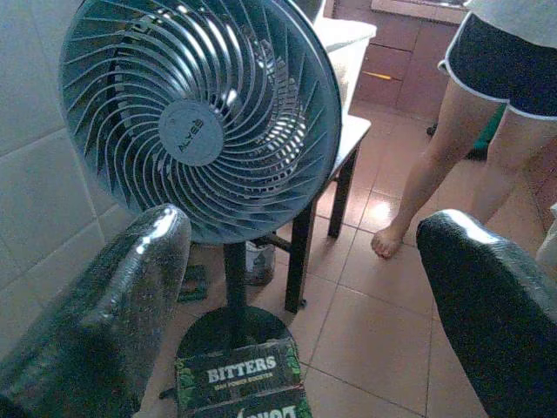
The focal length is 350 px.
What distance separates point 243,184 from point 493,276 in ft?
0.90

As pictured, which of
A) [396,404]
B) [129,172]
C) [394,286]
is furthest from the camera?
[394,286]

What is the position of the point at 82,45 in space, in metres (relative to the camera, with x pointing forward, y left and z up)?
(0.286, 0.161, 0.131)

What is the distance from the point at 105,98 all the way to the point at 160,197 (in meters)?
0.10

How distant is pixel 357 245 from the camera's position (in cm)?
112.0

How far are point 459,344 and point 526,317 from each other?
0.03 meters

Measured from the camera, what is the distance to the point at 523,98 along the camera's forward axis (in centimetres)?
79.2

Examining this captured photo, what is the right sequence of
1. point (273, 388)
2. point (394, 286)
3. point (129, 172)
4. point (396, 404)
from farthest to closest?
point (394, 286) → point (396, 404) → point (273, 388) → point (129, 172)

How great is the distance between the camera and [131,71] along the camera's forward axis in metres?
0.30

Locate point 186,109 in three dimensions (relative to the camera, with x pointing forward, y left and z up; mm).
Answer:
(294, 78, 80)

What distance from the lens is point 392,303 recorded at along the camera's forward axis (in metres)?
0.96

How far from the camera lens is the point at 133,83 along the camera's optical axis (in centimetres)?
30.6

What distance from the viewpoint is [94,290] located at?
6.1 centimetres

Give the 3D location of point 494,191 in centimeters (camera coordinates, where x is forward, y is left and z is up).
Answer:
(99.1, -60.9, 4.0)

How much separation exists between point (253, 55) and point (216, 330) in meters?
0.69

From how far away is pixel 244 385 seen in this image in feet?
2.07

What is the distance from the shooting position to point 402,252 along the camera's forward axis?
3.627 feet

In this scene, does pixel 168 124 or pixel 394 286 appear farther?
pixel 394 286

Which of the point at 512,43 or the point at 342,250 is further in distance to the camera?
the point at 342,250

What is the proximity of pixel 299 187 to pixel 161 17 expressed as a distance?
0.589ft

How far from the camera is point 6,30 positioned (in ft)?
1.65

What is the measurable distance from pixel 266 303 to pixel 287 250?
0.19 metres

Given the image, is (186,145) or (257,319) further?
(257,319)
